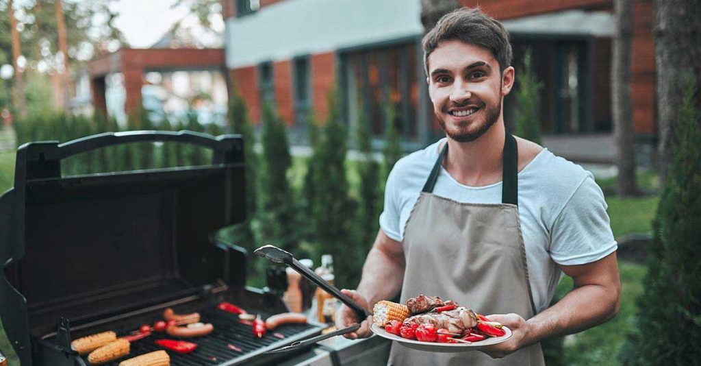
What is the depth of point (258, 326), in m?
2.420
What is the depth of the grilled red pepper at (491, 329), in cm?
159.2
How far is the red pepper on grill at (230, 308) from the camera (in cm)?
268.9
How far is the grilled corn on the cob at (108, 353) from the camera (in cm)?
214.1
